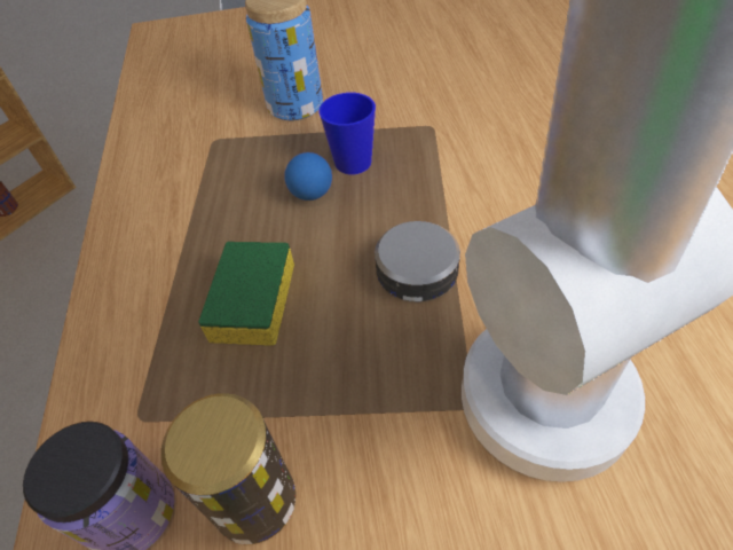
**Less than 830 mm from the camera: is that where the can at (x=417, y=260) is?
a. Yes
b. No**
a

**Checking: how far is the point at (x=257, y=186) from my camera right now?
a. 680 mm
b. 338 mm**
a

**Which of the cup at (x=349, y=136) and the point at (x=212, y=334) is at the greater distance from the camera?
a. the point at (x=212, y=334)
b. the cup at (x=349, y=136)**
b

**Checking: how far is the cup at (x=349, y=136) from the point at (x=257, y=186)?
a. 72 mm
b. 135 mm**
b

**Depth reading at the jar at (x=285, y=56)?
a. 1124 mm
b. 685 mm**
b

